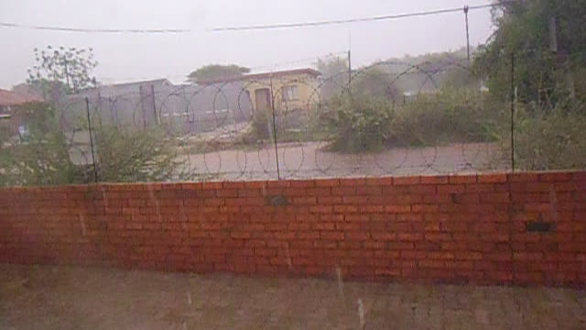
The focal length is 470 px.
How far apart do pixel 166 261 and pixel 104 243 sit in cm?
65

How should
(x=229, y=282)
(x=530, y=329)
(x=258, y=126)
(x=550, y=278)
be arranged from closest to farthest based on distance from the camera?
(x=530, y=329) → (x=550, y=278) → (x=229, y=282) → (x=258, y=126)

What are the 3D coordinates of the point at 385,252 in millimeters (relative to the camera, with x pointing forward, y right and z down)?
(3629, 714, 679)

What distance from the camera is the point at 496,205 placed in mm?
3350

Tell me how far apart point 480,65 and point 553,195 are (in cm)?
311

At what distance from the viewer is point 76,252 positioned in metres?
4.49

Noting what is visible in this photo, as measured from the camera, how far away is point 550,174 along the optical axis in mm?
3223

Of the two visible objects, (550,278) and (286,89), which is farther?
(286,89)

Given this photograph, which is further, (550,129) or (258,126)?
(258,126)

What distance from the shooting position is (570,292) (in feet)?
10.6

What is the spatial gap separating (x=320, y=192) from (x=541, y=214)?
1596 mm

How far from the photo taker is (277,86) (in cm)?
521

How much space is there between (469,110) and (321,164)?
6.29 feet

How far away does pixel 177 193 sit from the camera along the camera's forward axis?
408 cm

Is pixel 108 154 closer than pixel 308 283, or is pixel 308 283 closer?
pixel 308 283

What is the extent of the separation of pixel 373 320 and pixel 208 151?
3344 millimetres

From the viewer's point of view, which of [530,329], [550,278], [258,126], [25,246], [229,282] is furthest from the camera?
[258,126]

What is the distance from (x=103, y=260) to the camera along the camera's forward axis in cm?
442

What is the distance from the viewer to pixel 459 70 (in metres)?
4.82

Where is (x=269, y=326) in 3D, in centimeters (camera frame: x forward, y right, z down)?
(310, -15, 107)

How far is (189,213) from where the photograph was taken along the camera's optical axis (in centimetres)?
407

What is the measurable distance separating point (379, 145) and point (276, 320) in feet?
13.2

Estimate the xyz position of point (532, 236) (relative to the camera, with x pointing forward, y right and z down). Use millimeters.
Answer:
(3307, 1694, 509)
